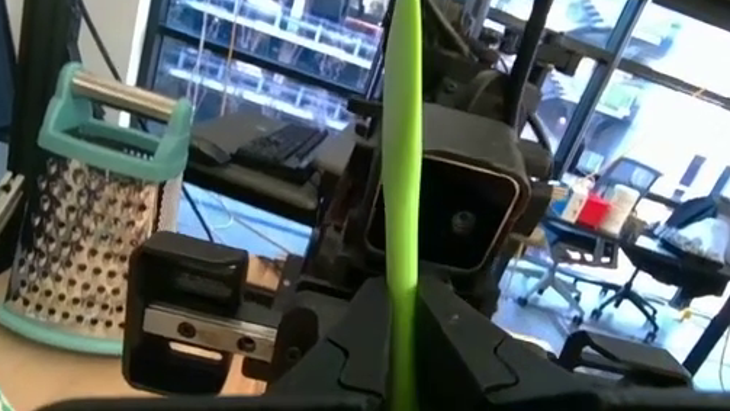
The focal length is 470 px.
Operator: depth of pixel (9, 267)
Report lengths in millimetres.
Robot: Around 516 mm.
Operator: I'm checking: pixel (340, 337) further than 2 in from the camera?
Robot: Yes.
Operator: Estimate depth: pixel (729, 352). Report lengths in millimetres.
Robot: Around 3493 mm.
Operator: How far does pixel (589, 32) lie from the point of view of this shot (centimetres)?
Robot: Around 336 cm.
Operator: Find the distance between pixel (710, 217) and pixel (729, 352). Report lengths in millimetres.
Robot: Around 1581 mm.
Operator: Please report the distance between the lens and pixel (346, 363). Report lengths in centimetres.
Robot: Around 7 cm.
